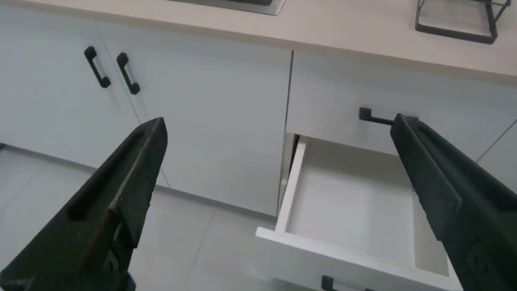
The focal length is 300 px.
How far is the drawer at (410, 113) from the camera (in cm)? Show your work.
Physical size ≈ 37.7 cm
Endpoints: (290, 94), (506, 129)
Apparent size = √((506 − 290)² + (129 − 94)²) = 219 px
Distance from the camera = focal length × physical size / apparent size = 300 × 37.7 / 219 = 51.6 cm
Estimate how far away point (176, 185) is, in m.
1.034
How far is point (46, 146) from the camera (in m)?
1.076
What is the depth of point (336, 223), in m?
0.721
